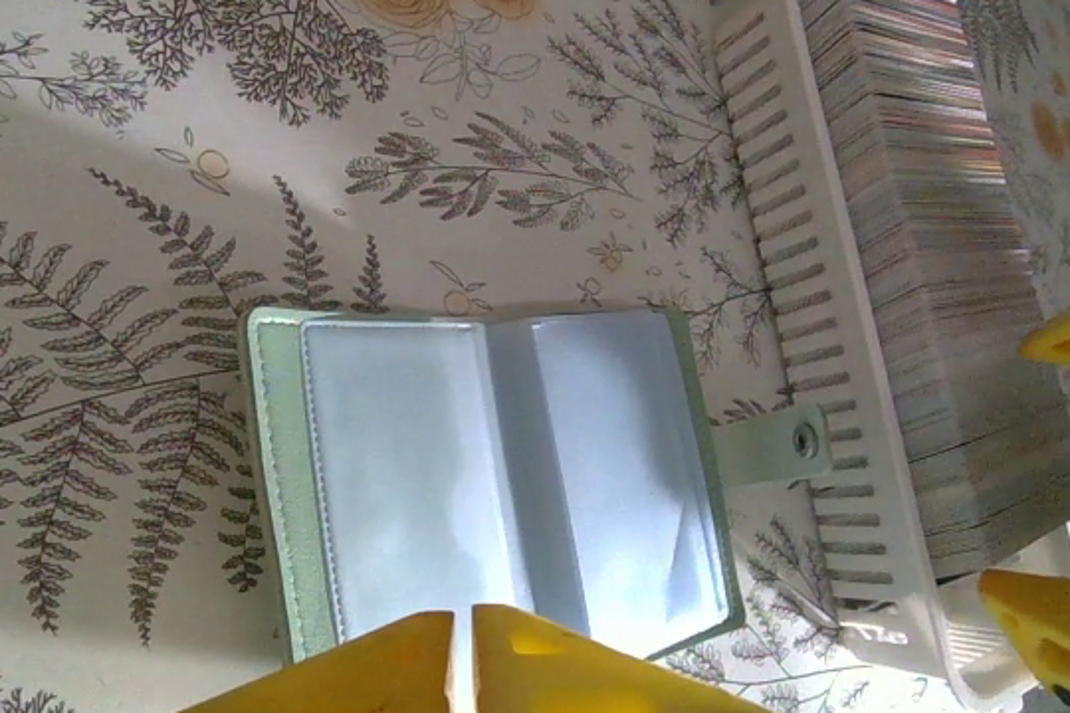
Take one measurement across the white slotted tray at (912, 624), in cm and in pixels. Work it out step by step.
True span ≈ 23.9 cm
Opposite edges: (747, 6), (943, 675)
Span in pixels = √((943 − 747)² + (675 − 6)²) = 697 px
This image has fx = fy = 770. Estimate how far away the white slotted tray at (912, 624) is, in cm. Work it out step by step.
Depth = focal length × true span / span in pixels = 770 × 23.9 / 697 = 26.4 cm
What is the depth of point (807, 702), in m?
0.257
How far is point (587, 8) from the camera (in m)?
0.272
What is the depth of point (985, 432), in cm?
24.2
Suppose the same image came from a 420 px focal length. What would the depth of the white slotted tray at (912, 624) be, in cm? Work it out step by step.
Depth = focal length × true span / span in pixels = 420 × 23.9 / 697 = 14.4 cm
